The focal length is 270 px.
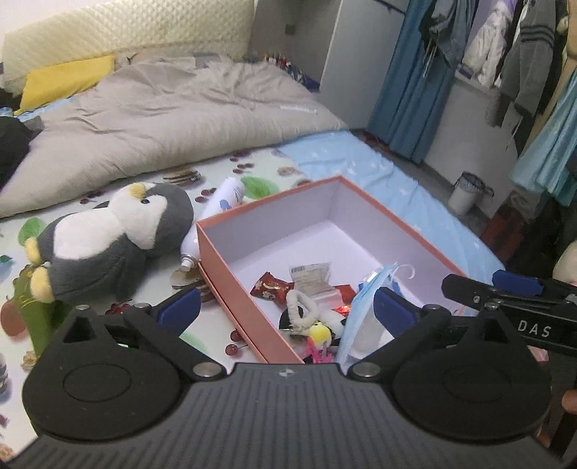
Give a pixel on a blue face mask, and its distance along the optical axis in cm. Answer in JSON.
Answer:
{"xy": [361, 310], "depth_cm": 34.3}

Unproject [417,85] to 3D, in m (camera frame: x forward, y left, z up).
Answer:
(1.820, -1.072, 1.163)

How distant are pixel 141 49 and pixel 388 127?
213.0cm

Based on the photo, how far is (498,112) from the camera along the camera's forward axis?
3.588 feet

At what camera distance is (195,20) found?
1.336 metres

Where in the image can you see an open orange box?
(216, 249)

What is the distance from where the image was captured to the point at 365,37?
5.370 ft

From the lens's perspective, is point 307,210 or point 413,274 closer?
point 413,274

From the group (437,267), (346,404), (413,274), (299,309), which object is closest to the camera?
(346,404)

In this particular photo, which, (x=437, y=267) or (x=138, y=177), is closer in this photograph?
(x=437, y=267)

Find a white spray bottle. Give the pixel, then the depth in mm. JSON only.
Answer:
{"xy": [223, 200], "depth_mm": 513}

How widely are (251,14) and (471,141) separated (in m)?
1.986

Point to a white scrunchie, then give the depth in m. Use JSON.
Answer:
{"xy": [301, 307], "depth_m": 0.365}

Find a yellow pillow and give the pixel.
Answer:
[61,79]

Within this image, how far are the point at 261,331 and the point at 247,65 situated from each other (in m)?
1.331

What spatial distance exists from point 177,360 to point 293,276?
397 millimetres

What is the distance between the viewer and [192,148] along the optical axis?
0.630m

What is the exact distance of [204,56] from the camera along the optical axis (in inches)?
57.13

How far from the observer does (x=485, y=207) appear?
182.8 cm

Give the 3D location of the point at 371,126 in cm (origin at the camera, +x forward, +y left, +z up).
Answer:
(239.4, -80.4, 96.6)

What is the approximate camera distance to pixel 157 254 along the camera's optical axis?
1.364 feet

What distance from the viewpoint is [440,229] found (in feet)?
2.178

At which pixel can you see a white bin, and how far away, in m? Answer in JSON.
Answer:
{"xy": [465, 193], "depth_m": 1.735}
